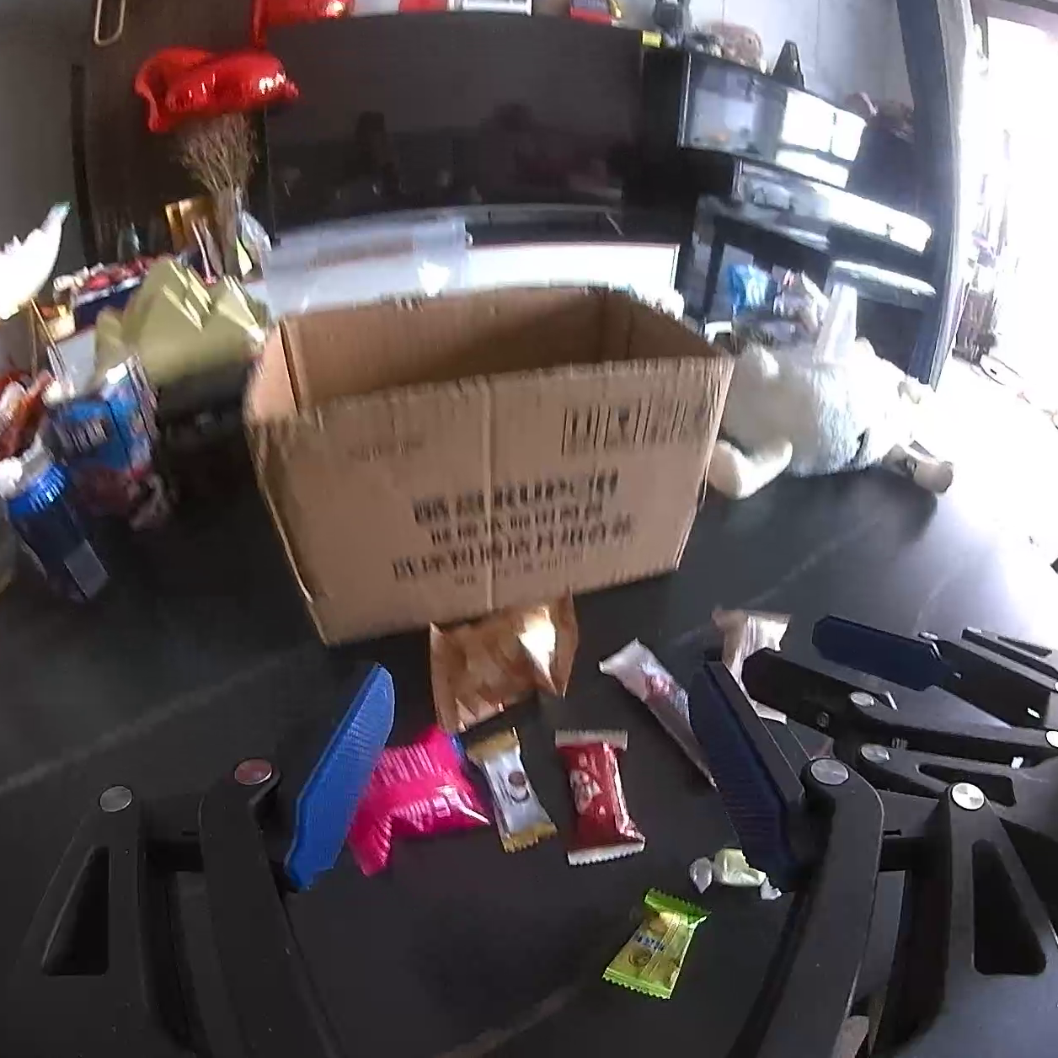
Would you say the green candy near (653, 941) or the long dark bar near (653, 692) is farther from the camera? The long dark bar
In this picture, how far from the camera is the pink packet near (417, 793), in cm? 20cm
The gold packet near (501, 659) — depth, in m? 0.25m
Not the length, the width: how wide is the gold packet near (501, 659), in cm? 5cm
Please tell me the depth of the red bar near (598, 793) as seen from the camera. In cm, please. 21cm
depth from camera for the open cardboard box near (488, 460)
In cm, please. 22cm
